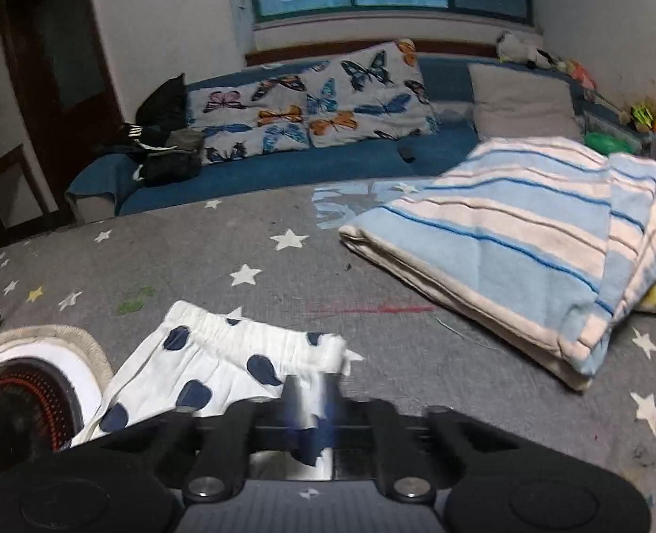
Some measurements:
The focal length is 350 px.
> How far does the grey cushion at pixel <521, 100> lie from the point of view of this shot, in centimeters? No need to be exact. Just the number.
144
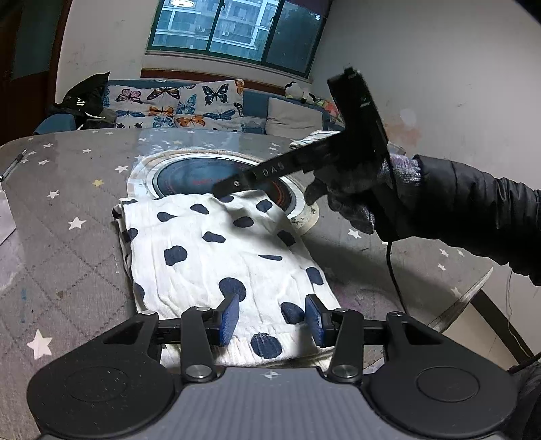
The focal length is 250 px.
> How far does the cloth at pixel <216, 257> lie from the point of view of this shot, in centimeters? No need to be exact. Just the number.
20
